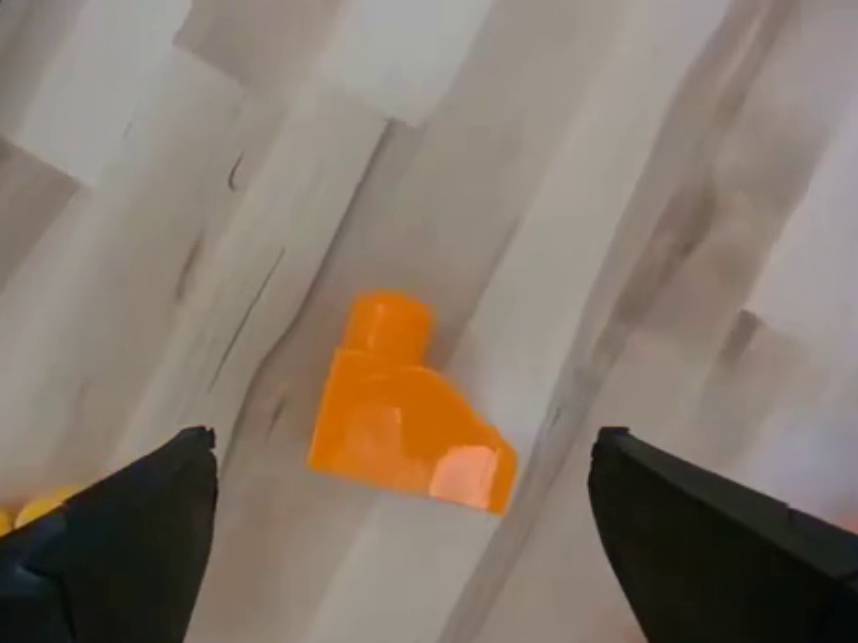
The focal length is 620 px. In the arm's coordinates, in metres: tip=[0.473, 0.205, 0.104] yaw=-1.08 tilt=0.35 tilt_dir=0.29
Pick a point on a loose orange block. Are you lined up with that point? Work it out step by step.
Loose orange block: at (407, 422)
Where the gripper would land: (368, 411)
Offset right in the picture: about 0.011 m
Offset up in the picture: about -0.003 m
Picture right, in the arm's axes = (cos(yaw), sin(yaw)) = (cos(-1.08), sin(-1.08)) = (0.471, -0.882)
Picture up, in the arm's axes = (-sin(yaw), cos(yaw)) = (0.882, 0.471)
Move = offset right * picture right + offset up * picture up = 0.011 * (0.471, -0.882) + (-0.003) * (0.882, 0.471) = (0.003, -0.011) m
New position = tip + move = (0.473, 0.205) + (0.003, -0.011) = (0.476, 0.194) m
Distance to move = sqrt(0.003^2 + (-0.011)^2) = 0.011 m
Lined up (within 0.02 m)? 0.011 < 0.02, so yes
